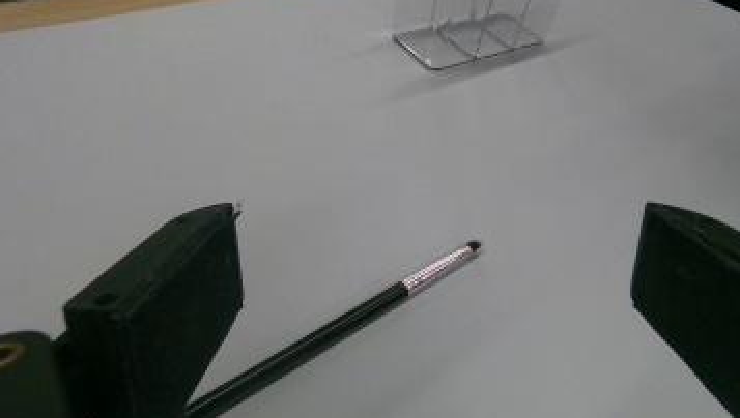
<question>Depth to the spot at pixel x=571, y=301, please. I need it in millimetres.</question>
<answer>213 millimetres.</answer>
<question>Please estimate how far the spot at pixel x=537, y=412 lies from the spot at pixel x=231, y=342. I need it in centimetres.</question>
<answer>Somewhere around 12.7 centimetres.</answer>
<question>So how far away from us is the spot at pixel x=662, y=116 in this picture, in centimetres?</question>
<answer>It's 32.3 centimetres away.</answer>
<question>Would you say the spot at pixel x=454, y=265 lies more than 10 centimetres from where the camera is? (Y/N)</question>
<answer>Y</answer>
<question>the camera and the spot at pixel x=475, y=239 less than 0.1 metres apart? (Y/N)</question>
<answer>N</answer>
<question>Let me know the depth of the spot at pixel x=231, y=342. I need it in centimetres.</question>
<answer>The spot at pixel x=231, y=342 sits about 18.9 centimetres away.</answer>
